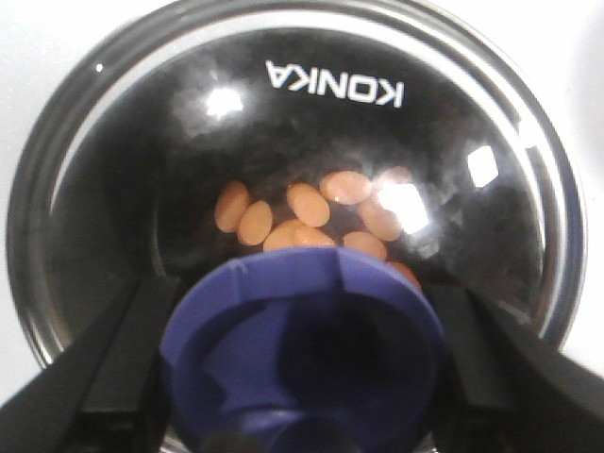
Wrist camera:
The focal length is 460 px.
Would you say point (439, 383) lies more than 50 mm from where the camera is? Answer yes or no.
Yes.

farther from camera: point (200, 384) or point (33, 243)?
Point (33, 243) is more distant.

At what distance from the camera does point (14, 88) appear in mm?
237 mm or so.

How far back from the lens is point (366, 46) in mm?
Somewhere near 177 mm.

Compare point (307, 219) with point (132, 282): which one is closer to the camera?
It looks like point (132, 282) is nearer.

